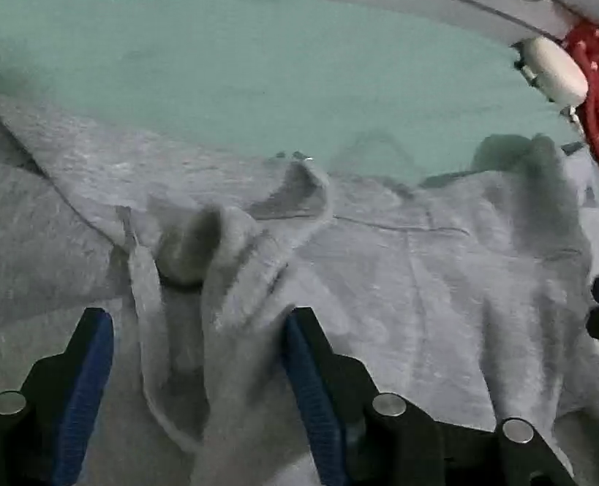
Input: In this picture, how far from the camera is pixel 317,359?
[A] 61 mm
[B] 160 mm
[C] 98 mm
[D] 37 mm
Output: C
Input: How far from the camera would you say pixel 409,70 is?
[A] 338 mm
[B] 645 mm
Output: A
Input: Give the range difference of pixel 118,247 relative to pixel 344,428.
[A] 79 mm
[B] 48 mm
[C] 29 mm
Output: A
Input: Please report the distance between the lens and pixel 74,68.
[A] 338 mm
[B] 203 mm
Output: B
